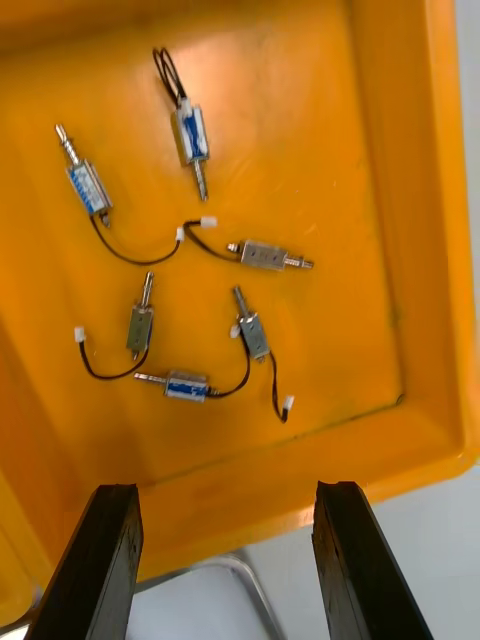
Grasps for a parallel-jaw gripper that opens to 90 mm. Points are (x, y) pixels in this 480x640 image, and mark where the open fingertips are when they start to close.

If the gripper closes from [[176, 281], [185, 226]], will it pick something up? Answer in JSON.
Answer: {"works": false, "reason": "misses"}

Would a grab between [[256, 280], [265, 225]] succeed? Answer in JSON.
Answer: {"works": true}

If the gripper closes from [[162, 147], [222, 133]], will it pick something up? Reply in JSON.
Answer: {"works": true}

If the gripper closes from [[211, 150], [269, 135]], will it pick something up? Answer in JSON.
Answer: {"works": false, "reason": "finger_hits_object"}

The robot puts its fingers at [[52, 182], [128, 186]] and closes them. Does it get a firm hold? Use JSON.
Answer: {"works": true}

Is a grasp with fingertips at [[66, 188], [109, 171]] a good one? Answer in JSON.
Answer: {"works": true}

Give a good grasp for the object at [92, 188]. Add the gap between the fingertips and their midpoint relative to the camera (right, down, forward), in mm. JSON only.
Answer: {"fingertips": [[58, 188], [113, 163]], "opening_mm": 37, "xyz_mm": [-88, -82, 239]}

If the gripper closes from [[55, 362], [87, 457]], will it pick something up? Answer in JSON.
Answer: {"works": false, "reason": "misses"}

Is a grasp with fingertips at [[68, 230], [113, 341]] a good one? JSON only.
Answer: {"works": false, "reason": "slips"}

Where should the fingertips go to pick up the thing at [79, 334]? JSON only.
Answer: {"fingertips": [[71, 349], [110, 344]]}

